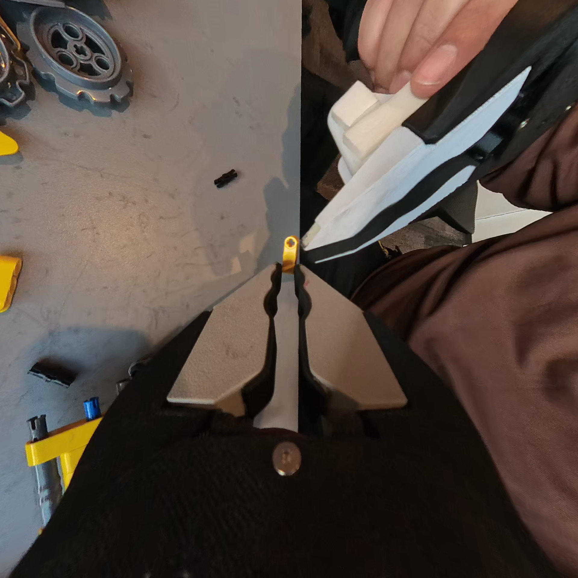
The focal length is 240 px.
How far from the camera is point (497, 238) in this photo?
28.3cm

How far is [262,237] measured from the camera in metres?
0.17

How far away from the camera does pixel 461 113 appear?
85 mm

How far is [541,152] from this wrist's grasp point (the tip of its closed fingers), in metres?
0.30

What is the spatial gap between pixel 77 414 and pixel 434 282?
0.33 meters

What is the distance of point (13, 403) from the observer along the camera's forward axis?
10.2cm

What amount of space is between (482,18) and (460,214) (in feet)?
1.11

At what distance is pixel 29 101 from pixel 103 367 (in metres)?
0.12

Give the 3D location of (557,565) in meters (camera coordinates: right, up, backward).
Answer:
(0.209, -0.215, -0.189)

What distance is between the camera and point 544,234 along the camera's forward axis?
24.6 cm

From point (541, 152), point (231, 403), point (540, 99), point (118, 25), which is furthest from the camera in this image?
point (541, 152)

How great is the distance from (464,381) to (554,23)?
0.25 m

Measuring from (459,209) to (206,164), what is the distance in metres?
0.37

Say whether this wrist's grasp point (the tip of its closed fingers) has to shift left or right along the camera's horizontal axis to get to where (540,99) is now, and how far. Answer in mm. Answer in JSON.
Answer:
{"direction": "right", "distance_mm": 103}

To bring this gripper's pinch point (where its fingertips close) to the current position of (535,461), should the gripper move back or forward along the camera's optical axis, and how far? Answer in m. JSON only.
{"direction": "forward", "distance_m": 0.045}

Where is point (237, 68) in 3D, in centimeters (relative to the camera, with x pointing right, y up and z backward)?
(-3.6, 15.2, -16.7)

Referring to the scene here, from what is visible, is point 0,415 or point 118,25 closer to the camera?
point 0,415

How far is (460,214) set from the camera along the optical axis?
0.36 m

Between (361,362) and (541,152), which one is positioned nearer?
(361,362)

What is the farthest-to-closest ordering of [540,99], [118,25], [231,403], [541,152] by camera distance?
1. [541,152]
2. [118,25]
3. [540,99]
4. [231,403]

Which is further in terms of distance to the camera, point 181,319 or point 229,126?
point 229,126

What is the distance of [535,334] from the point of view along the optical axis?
212mm

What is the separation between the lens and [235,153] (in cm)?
16.4

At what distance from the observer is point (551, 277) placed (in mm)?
220

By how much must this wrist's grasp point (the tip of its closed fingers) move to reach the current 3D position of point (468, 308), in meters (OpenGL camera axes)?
(0.185, -0.035, -0.097)

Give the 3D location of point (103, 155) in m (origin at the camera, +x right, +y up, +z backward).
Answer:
(-0.094, 0.067, -0.122)

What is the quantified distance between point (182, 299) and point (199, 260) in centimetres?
2.5
